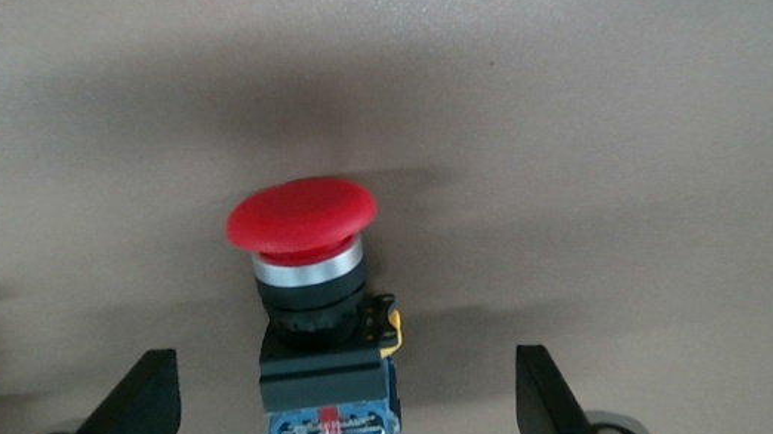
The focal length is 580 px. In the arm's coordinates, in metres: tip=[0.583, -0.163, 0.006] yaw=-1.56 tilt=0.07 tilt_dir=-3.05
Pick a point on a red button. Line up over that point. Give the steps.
Red button: at (304, 323)
Going straight down, the gripper lands at: (347, 357)
Error right in the picture ≈ -0.011 m
Error up in the picture ≈ 0.016 m
Picture right, in the arm's axes = (cos(yaw), sin(yaw)) = (cos(-1.56), sin(-1.56)) = (0.011, -1.000)
Picture up, in the arm's axes = (-sin(yaw), cos(yaw)) = (1.000, 0.011)
Move = error right · picture right + error up · picture up = -0.011 · (0.011, -1.000) + 0.016 · (1.000, 0.011) = (0.016, 0.011) m
Goal = tip + move = (0.583, -0.163) + (0.016, 0.011) = (0.599, -0.152) m
Distance to move = √(0.016² + 0.011²) = 0.019 m
Lined up to begin with (within 0.02 m)? 0.019 < 0.02, so yes
